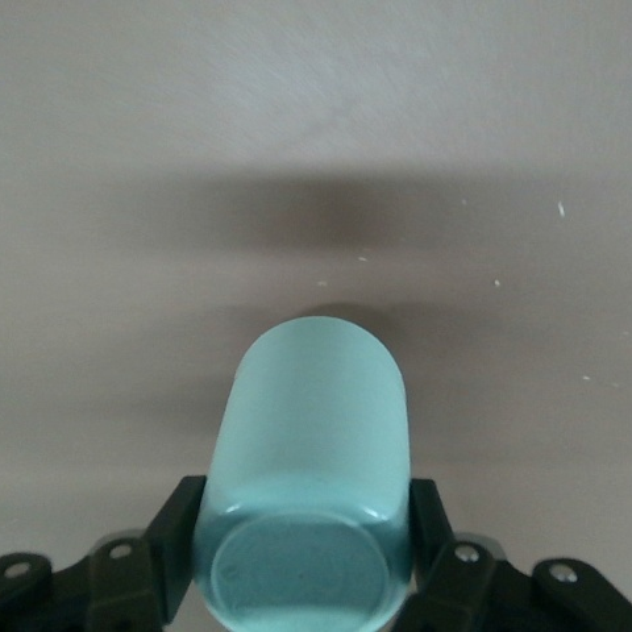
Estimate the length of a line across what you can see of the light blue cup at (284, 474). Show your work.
True size ~ 5.6 cm
Edge pixels: (208, 474), (410, 474)
Size in the image = 410 - 208 = 202 px
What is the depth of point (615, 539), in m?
0.267
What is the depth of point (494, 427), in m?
0.244
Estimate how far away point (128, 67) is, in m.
0.191
